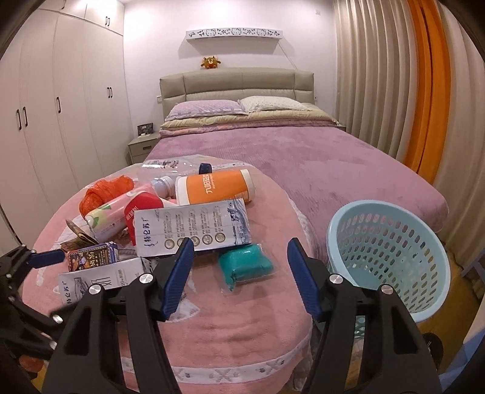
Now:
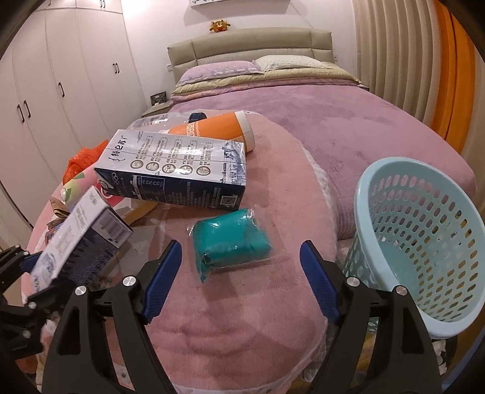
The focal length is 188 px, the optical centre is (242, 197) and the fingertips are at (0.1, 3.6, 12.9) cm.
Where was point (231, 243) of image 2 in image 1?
[249, 264]
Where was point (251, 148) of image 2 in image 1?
[251, 199]
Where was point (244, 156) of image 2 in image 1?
[245, 214]
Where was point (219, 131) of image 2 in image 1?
[229, 187]
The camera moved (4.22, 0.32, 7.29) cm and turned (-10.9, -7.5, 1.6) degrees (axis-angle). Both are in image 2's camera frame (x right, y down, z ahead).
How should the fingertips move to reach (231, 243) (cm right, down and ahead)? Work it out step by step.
In image 1: (249, 264)
Lens distortion: small
Without the rotation = (249, 264) rotated by (10.9, 7.5, -1.6) degrees = (274, 226)
Disparity in x = 274 - 231 = 43 px
Pixels from centre = 274 - 242 = 32 px
Depth = (focal length * move right - pixels from centre * move ahead) / disparity = (188 * 4.22 - 32 * 7.29) / 43 = (793.36 - 233.28) / 43 = 560.08 / 43 = 13.0 cm
Right of the camera = (x - centre x) * depth / focal length = (231 - 242) * 13.0 / 188 = -0.8 cm
Down from the camera = (y - centre y) * depth / focal length = (243 - 197) * 13.0 / 188 = 3.2 cm
Offset = (right, down, depth) - fingertips = (-0.8, 3.2, 13.0) - (0.1, 3.6, 12.9) = (-0.9, -0.4, 0.1) cm
If I closed now, would that point be between the fingertips? yes
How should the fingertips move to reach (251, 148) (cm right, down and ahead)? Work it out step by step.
In image 1: (251, 199)
Lens distortion: small
Without the rotation = (251, 199) rotated by (10.9, 7.5, -1.6) degrees = (276, 162)
Disparity in x = 276 - 251 = 25 px
Pixels from centre = 276 - 242 = 34 px
Depth = (focal length * move right - pixels from centre * move ahead) / disparity = (188 * 4.22 - 34 * 7.29) / 25 = (793.36 - 247.86) / 25 = 545.5 / 25 = 21.8 cm
Right of the camera = (x - centre x) * depth / focal length = (251 - 242) * 21.8 / 188 = 1.0 cm
Down from the camera = (y - centre y) * depth / focal length = (148 - 197) * 21.8 / 188 = -5.7 cm
Offset = (right, down, depth) - fingertips = (1.0, -5.7, 21.8) - (0.1, 3.6, 12.9) = (0.9, -9.3, 8.9) cm
If I closed now, would that point be between the fingertips? no
